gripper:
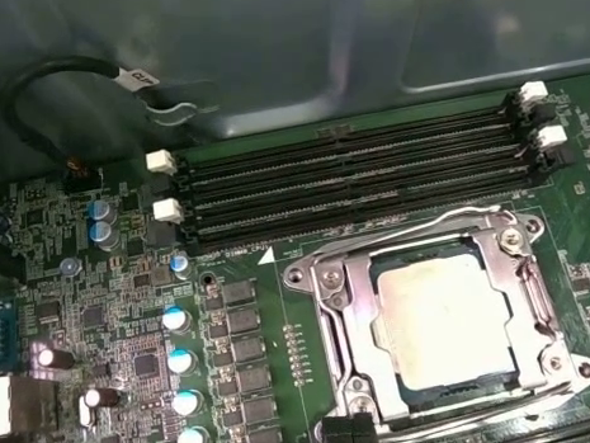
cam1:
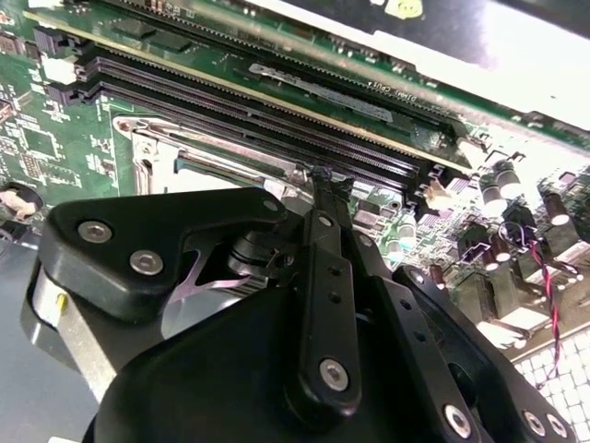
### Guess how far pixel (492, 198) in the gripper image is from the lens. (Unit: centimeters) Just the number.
19.6

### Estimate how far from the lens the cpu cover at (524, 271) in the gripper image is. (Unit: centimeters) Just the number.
18.0

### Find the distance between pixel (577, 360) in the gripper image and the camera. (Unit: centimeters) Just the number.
17.2

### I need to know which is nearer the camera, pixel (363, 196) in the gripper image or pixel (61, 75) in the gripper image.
pixel (61, 75) in the gripper image

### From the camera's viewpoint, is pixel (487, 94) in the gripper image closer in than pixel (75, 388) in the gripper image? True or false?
False.

